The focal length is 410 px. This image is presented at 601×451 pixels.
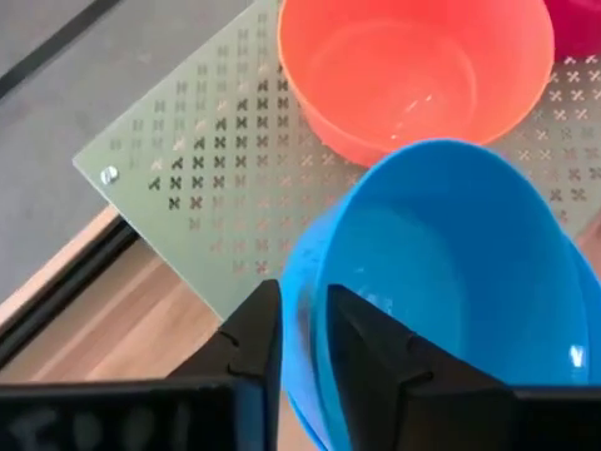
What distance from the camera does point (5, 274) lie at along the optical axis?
3.869 ft

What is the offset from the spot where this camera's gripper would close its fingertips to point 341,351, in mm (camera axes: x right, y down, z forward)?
(7, 7, -21)

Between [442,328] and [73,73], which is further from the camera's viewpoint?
[73,73]

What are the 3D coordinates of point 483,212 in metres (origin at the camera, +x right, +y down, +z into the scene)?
(0.065, -0.005, 0.148)

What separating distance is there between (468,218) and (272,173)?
0.342ft

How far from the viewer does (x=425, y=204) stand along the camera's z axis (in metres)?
0.151

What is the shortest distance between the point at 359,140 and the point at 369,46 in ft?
0.303

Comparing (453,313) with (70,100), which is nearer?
(453,313)

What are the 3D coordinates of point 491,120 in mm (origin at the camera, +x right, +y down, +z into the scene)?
(88, -49, 195)

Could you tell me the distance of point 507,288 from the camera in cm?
15.6

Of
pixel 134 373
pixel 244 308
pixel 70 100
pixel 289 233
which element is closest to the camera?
pixel 244 308

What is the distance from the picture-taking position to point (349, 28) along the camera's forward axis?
230 millimetres

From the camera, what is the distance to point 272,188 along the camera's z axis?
0.215 meters

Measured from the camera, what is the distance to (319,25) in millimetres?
214

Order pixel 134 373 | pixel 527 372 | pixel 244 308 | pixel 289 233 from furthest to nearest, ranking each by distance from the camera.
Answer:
1. pixel 134 373
2. pixel 289 233
3. pixel 527 372
4. pixel 244 308

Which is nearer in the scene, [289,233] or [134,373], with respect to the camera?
[289,233]

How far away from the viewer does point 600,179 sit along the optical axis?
0.715 feet

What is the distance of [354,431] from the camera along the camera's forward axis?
0.081 m

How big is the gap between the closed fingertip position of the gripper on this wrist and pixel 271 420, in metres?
0.039

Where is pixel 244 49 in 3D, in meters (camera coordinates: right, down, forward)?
(-0.033, -0.104, 0.239)

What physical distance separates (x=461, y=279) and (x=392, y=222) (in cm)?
3.8

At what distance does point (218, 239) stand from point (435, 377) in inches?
6.24

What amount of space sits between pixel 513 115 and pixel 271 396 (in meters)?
0.162

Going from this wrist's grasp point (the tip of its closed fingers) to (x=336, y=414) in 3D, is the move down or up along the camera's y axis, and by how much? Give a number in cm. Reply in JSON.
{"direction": "down", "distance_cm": 2.2}

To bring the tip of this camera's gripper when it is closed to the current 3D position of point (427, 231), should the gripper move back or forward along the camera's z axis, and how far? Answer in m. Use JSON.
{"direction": "forward", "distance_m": 0.048}

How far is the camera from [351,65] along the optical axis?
23.0cm
